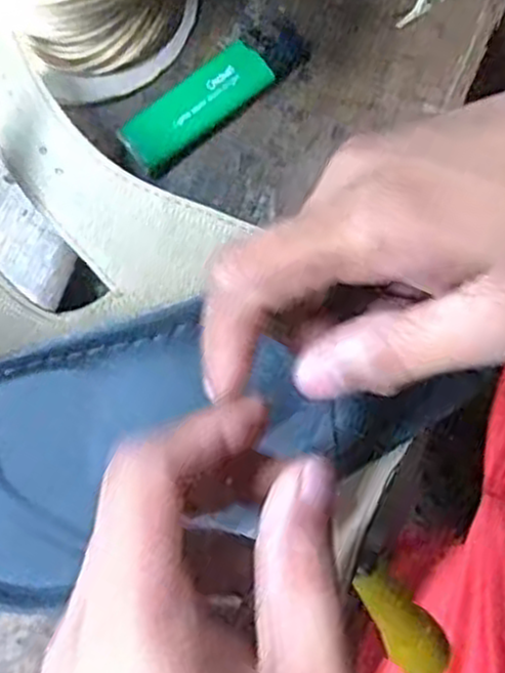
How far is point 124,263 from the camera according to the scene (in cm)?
28.8

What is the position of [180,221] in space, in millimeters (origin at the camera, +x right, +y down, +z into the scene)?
(-26, -42, 284)

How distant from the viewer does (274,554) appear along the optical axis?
0.689 ft

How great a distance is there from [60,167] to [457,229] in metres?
0.146

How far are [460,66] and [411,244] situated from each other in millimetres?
167

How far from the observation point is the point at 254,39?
0.319 metres

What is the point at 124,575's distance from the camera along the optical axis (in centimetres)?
19.6

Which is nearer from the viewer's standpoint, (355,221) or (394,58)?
(355,221)

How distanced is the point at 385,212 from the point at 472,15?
0.180 meters

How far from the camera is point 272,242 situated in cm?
20.8

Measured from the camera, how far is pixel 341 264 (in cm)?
20.5

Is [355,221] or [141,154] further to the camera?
[141,154]

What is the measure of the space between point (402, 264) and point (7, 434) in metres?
0.182

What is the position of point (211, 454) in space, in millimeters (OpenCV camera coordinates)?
(-11, 30, 213)

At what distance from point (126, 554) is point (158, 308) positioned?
0.118 meters

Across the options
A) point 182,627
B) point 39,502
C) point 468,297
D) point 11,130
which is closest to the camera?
point 182,627

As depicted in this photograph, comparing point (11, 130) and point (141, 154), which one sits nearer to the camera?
point (11, 130)

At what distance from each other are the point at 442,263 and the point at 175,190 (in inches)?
6.04

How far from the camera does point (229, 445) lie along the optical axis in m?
0.218

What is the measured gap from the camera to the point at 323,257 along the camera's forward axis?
0.669ft

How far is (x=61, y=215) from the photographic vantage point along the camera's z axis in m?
0.279

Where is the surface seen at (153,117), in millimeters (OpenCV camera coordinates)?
(-41, -91, 317)

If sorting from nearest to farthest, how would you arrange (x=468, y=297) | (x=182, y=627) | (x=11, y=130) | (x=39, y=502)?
(x=182, y=627)
(x=468, y=297)
(x=11, y=130)
(x=39, y=502)
